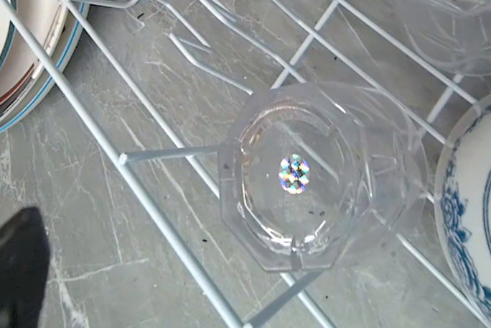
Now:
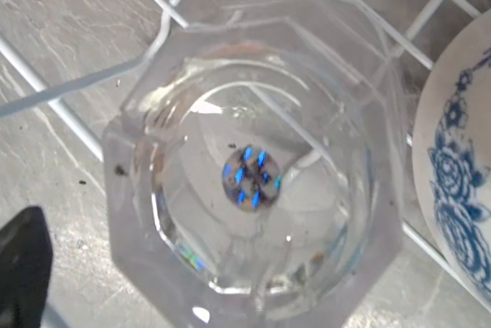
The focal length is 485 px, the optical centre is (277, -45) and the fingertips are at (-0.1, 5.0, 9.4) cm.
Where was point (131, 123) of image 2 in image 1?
[233, 138]
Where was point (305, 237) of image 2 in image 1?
[324, 207]
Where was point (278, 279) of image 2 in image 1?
[308, 233]
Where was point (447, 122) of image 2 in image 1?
[446, 175]
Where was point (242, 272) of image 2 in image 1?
[290, 226]
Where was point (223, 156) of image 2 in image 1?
[279, 157]
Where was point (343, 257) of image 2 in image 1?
[343, 216]
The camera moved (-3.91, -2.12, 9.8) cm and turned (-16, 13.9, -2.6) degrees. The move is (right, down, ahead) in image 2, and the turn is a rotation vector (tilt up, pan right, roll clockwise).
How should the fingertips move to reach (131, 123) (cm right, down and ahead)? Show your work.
In image 1: (233, 138)
Lens distortion: small, but non-square pixels can throw off triangulation
Depth ~ 10.7 cm
Right of the camera ~ -3.2 cm
Down from the camera ~ 3.5 cm
From the fingertips = (right, down, depth) - fingertips = (-3.2, 3.5, 10.7) - (-0.1, 5.0, 9.4) = (-3.1, -1.5, 1.3) cm
Would closing now pinch that exact spot? no
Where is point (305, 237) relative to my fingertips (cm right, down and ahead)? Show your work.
In image 1: (324, 207)
Lens distortion: small
Corrected for the turn = (324, 207) rotated by (16, -13.9, 2.6) degrees = (199, 53)
Disparity in y = 53 - 237 = -184 px
Pixels from centre = 53 - (-45) = 98 px
Depth = (focal length * move down - pixels from centre * move ahead) / disparity = (485 * (-2.12) - 98 * 9.8) / (-184) = (-1028.2 - 960.4) / (-184) = -1988.6 / (-184) = 10.8 cm
Right of the camera ~ 0.6 cm
Down from the camera ~ 5.9 cm
From the fingertips = (right, down, depth) - fingertips = (0.6, 5.9, 10.8) - (-0.1, 5.0, 9.4) = (0.7, 0.9, 1.4) cm
Would closing now pinch that exact spot? maybe
